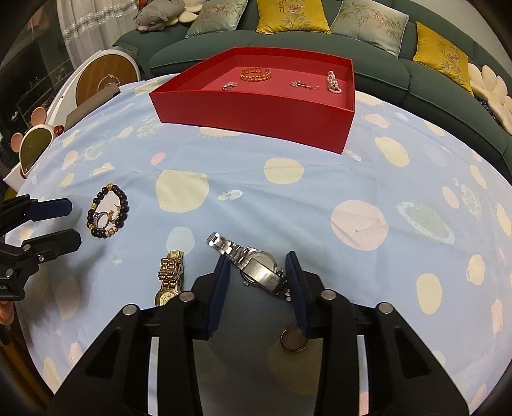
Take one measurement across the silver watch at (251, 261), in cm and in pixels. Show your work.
Actual size ≈ 2.1 cm
Edges: (244, 280), (257, 249)
Size in pixels = √((257 - 244)² + (280 - 249)²) = 34 px
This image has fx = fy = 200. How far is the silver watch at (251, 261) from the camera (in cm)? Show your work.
Depth = focal length × actual size / size in pixels = 200 × 2.1 / 34 = 12.4 cm
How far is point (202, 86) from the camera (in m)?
0.278
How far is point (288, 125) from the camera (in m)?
0.170
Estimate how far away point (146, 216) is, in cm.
15.1
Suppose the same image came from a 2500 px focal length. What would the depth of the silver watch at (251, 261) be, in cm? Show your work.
Depth = focal length × actual size / size in pixels = 2500 × 2.1 / 34 = 154.4 cm
